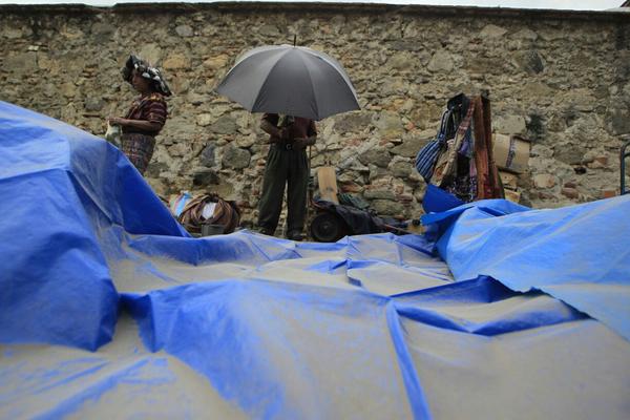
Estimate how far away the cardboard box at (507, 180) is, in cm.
463.9
